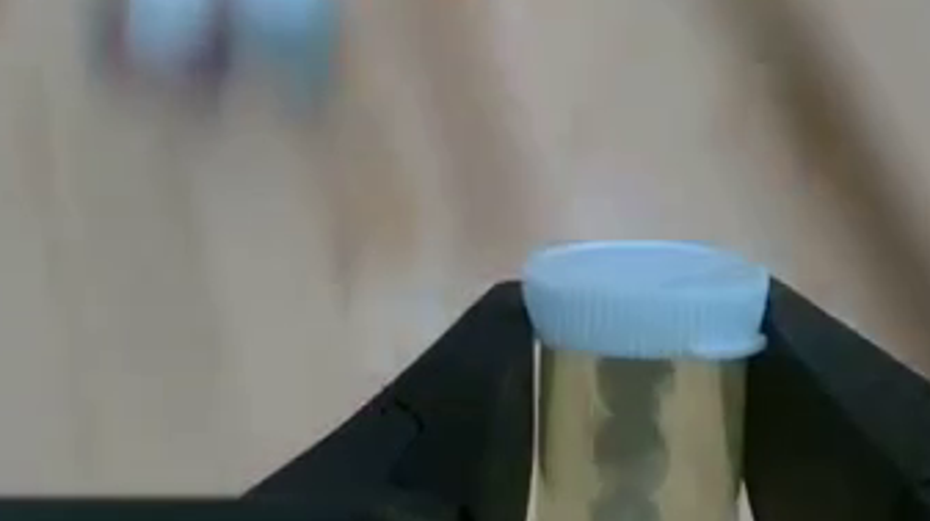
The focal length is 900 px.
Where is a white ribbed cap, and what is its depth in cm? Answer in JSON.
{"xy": [627, 299], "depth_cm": 8.8}
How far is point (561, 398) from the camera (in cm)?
9.2
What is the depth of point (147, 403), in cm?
29.1
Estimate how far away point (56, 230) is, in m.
0.310
